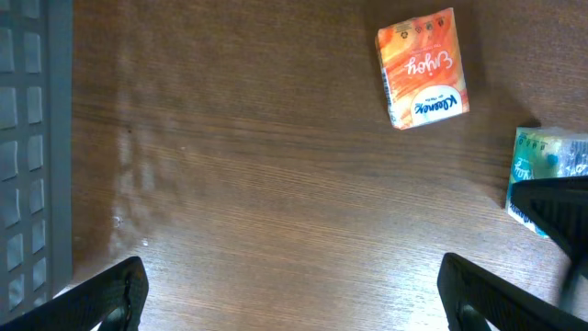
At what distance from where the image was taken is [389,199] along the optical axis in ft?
0.886

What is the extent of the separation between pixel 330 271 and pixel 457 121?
0.587 feet

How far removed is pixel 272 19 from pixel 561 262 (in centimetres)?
33.8

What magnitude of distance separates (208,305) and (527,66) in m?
0.366

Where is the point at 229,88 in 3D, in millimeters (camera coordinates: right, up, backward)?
(-57, 67, -256)

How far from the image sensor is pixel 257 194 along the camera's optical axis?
10.95 inches

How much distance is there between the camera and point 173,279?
308mm

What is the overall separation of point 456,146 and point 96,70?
321mm

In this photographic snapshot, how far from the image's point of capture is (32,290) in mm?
247

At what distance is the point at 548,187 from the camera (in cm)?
17.6

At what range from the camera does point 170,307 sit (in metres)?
0.317

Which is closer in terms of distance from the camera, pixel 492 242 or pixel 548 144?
pixel 548 144

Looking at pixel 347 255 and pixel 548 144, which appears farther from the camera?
pixel 347 255

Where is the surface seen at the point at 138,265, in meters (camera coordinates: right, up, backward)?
(-0.048, -0.030, -0.091)

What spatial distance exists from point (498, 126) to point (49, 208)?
1.275 feet

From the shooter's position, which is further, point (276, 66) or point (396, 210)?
point (396, 210)

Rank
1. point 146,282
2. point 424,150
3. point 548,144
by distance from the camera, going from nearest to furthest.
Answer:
point 146,282 < point 548,144 < point 424,150

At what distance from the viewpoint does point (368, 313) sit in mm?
301

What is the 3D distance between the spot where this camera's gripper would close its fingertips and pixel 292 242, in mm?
196

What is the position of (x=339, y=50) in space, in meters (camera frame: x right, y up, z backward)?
(0.036, 0.095, -0.242)

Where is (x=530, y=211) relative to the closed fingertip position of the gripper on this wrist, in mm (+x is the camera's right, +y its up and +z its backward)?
(154, 5, -97)

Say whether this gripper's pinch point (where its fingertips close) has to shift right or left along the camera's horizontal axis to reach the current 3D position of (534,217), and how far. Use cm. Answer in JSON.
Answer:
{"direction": "right", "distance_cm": 15.5}

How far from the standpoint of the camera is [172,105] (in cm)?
26.3

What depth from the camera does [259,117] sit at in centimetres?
26.0

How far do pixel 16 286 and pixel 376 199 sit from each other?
0.980 feet

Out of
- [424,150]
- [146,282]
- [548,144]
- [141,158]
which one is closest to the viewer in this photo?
[146,282]

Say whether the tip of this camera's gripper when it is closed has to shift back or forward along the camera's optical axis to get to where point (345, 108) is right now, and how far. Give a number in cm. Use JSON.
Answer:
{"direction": "forward", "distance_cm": 15.8}
